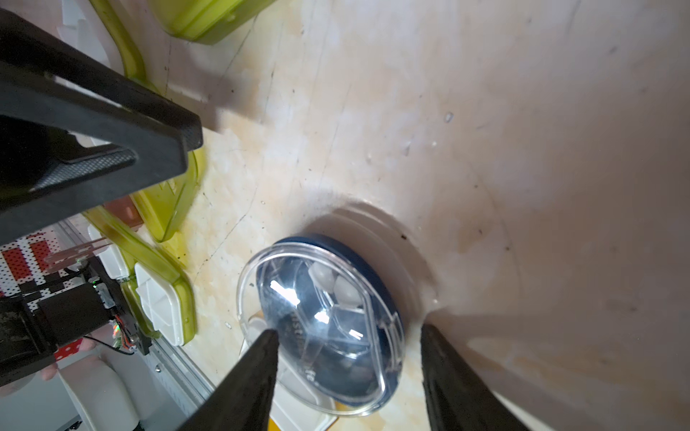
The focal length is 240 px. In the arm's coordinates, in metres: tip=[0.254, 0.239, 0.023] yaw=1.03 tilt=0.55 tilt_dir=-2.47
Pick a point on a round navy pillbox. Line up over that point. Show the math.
Round navy pillbox: at (320, 299)
Spot straight below the gripper: (358, 334)
Error right in the picture ≈ -0.019 m
Error up in the picture ≈ 0.010 m
Picture right, in the arm's axes = (cos(yaw), sin(yaw)) = (cos(1.03), sin(1.03)) = (0.515, 0.857)
Picture up, in the arm's axes = (-sin(yaw), cos(yaw)) = (-0.857, 0.515)
Move = error right · picture right + error up · picture up = -0.019 · (0.515, 0.857) + 0.010 · (-0.857, 0.515) = (-0.018, -0.011) m
New position = tip + move = (0.254, 0.239) + (-0.018, -0.011) = (0.236, 0.228) m
Distance to move = √((-0.018)² + (-0.011)²) = 0.021 m
Lined up already (within 0.02 m)? 0.021 ≥ 0.02, so no
